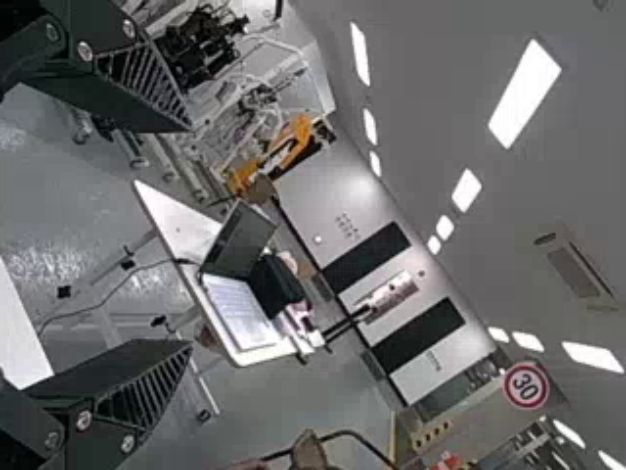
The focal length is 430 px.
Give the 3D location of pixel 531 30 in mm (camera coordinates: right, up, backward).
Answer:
(1366, 1283, -2551)

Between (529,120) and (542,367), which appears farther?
(542,367)

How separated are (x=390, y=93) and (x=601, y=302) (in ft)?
12.182

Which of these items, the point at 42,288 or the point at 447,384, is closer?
the point at 42,288

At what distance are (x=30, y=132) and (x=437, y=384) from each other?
30.499 ft

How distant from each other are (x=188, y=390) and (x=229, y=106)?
155.80 inches

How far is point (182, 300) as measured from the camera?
9.540ft

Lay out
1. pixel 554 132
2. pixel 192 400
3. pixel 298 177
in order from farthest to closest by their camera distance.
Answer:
1. pixel 298 177
2. pixel 554 132
3. pixel 192 400

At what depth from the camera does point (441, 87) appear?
167.72 inches

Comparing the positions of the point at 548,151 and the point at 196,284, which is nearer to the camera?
the point at 196,284

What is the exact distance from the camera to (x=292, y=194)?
9.311 meters

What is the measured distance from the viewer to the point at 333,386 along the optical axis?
516.7cm

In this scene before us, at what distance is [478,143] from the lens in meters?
4.259

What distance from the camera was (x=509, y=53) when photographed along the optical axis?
2.883 metres

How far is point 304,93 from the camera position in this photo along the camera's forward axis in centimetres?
715.4

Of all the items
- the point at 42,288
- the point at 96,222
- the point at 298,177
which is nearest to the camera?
the point at 42,288

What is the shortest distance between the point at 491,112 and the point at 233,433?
3.194 metres

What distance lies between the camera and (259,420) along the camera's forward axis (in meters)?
2.789

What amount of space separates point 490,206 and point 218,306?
4.559 meters

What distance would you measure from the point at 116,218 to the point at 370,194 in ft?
23.168

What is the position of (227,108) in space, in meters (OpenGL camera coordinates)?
(-1.049, 1.570, -5.345)

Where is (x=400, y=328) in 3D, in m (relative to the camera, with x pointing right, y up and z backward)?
(1.997, -2.127, -9.610)

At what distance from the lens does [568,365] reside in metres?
5.760
